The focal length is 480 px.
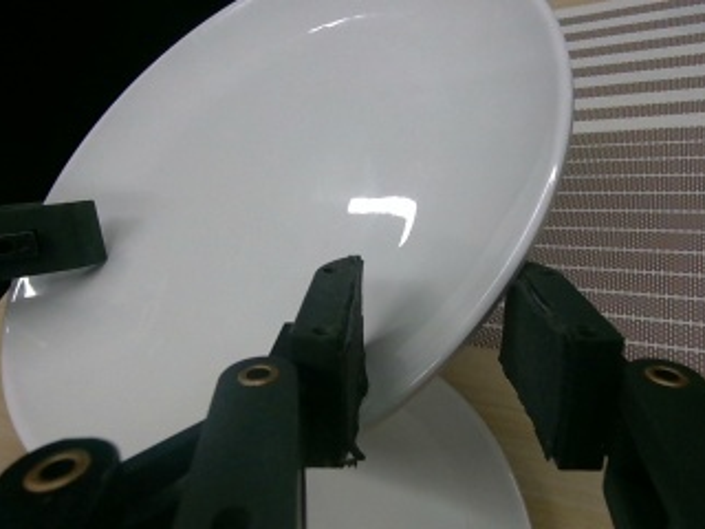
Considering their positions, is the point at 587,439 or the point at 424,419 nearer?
the point at 587,439

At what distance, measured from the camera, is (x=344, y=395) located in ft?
0.239

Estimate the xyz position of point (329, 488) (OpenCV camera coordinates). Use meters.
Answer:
(-0.010, 0.103, 0.221)

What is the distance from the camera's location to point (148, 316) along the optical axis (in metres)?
0.168

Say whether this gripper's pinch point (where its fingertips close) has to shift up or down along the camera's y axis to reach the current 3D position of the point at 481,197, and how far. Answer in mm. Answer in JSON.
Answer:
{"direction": "up", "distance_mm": 23}

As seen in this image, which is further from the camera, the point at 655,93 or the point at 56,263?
the point at 655,93

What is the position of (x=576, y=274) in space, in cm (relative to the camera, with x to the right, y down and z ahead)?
(11.3, 0.5, 23.2)

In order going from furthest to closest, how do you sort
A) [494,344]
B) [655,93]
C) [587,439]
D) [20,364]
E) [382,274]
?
[655,93] > [494,344] > [20,364] > [382,274] > [587,439]

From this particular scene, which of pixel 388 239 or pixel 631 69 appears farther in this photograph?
pixel 631 69

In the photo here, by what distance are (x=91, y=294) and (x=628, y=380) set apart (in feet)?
0.576

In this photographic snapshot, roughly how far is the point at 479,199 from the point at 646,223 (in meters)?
0.168

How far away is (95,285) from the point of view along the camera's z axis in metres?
0.182

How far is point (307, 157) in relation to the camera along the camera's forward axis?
17.4 centimetres

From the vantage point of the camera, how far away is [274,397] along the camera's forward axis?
6.5cm

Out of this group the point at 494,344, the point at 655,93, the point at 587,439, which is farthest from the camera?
the point at 655,93

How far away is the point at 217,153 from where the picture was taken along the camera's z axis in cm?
19.4

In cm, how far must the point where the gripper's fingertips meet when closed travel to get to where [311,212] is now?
6.6

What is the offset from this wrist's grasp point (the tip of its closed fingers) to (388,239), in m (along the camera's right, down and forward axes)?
(-0.008, -0.013, 0.021)

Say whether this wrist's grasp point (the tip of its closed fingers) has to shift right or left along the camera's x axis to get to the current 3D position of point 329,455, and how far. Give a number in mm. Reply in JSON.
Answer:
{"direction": "left", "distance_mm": 22}

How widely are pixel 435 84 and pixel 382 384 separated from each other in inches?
4.06

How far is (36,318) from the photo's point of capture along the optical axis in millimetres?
175

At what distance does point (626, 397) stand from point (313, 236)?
11.0cm

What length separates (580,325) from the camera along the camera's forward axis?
0.071 m

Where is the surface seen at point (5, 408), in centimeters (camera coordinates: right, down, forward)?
(-24.5, 10.2, 36.0)

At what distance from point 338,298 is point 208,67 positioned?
167 millimetres

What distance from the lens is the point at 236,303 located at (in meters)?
0.157

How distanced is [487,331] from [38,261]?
0.189 meters
